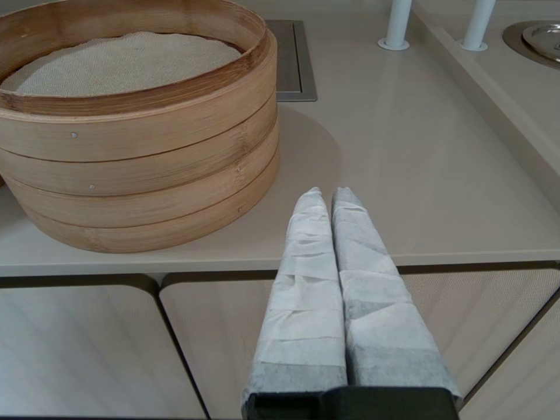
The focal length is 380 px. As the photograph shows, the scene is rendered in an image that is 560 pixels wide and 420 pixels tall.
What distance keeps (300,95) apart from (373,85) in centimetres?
10.9

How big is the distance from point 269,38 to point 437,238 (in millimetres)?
234

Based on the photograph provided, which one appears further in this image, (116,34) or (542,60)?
(542,60)

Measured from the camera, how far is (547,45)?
0.68 meters

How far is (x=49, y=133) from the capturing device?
0.25 metres

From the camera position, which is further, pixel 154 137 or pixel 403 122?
pixel 403 122

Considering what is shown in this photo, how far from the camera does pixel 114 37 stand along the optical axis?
1.474ft

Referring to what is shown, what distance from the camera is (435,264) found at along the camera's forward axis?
1.094 feet

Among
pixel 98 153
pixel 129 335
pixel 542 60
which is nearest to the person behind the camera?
pixel 98 153

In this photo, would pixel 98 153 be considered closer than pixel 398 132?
Yes

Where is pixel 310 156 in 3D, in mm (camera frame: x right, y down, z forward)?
(35, -61, 430)

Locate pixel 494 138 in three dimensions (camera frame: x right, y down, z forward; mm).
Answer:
(262, -87, 444)

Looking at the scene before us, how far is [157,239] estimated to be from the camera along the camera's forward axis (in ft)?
1.06

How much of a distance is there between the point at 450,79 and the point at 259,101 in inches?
15.10

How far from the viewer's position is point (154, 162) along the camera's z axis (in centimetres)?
27.5

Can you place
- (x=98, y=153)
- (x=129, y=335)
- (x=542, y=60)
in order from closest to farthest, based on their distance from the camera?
(x=98, y=153) → (x=129, y=335) → (x=542, y=60)

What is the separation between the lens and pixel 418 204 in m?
0.37

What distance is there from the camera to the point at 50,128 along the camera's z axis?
0.823 ft

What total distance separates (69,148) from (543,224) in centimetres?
41.0

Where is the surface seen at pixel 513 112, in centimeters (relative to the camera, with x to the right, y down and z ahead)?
(27.6, -11.5, 42.9)

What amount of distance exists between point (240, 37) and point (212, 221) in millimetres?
227

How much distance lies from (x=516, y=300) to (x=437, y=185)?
14.6 cm

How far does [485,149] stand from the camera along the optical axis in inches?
16.93
